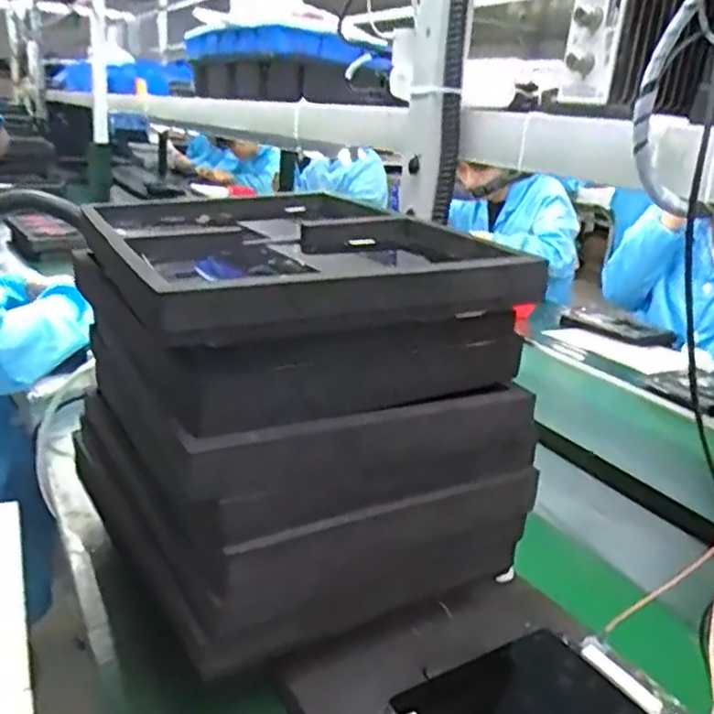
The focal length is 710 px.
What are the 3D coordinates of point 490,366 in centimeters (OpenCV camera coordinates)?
(11.1, 0.8, 59.5)

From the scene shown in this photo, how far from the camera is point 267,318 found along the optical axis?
0.457 m

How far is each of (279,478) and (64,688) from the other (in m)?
1.166

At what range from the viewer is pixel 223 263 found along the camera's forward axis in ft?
2.038

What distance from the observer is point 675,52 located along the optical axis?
0.513m

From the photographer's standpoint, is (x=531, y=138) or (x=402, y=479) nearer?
(x=402, y=479)

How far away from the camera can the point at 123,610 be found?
63.8 cm

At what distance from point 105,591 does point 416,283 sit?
42.1cm

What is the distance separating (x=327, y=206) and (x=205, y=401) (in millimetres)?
471

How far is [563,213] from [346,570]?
5.719 ft

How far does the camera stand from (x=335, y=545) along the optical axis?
513mm

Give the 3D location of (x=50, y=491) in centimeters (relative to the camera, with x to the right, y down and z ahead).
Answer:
(-38.5, 16.9, 89.4)

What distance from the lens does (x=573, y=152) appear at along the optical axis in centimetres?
66.4

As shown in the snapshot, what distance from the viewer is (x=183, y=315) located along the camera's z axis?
42.7 centimetres

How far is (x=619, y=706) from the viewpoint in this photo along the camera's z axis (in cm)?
54.0

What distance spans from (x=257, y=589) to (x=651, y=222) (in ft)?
4.743

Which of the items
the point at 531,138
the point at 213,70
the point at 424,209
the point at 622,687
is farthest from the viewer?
the point at 213,70

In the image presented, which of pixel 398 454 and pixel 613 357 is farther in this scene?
pixel 613 357

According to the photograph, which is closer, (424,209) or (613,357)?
(424,209)

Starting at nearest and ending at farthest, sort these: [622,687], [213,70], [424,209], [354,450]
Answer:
[354,450] < [622,687] < [424,209] < [213,70]

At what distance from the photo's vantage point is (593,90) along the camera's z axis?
23.70 inches

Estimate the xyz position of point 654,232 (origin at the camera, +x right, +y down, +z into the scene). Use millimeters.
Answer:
(686, -287, 1642)

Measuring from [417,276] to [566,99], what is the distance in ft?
0.825
